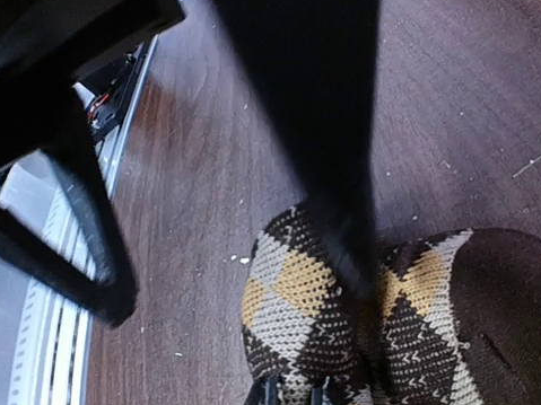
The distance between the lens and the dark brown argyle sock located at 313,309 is 8 centimeters.
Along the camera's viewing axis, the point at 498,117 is 11 centimeters out.
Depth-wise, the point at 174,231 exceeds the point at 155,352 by 4 centimeters.
